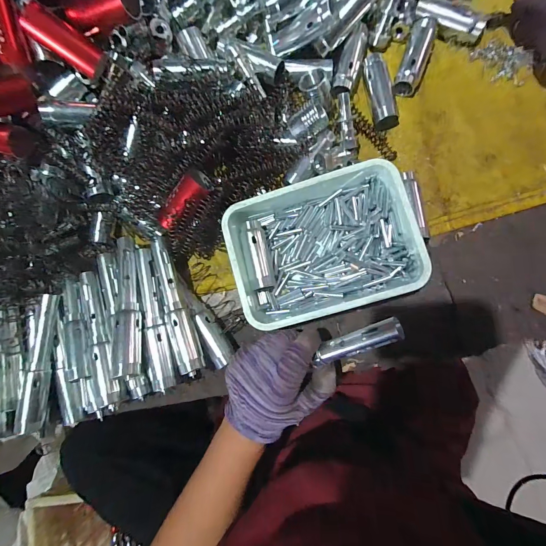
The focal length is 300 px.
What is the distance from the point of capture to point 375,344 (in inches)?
9.24

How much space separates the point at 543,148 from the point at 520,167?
2.9 cm

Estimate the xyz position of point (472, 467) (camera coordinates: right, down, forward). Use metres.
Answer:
(0.545, 0.530, 0.812)

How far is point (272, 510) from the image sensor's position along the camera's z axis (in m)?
0.260

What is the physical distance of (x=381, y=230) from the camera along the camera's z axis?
287 mm

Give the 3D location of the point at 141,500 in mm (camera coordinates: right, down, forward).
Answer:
(-196, 338, 442)

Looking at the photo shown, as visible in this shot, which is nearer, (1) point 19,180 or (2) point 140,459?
(1) point 19,180

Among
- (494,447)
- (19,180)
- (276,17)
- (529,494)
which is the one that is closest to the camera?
(276,17)

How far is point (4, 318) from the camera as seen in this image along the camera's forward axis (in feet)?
1.043

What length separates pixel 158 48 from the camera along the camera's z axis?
315 mm

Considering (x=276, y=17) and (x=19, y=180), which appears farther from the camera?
(x=19, y=180)

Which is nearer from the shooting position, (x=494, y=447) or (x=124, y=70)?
(x=124, y=70)

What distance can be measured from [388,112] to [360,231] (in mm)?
126

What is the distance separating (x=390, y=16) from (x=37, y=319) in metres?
0.483

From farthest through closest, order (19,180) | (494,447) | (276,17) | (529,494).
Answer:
(494,447) > (529,494) > (19,180) > (276,17)

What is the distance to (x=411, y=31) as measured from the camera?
1.009 ft

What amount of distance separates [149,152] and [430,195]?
0.289 meters

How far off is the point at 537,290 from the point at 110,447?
56.4cm

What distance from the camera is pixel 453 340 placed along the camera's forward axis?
0.976 ft

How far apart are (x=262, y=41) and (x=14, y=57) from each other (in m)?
0.239

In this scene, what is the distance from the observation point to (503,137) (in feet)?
0.997

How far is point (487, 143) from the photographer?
0.306 metres

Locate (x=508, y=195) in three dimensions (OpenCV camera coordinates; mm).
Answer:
(234, -76, 295)
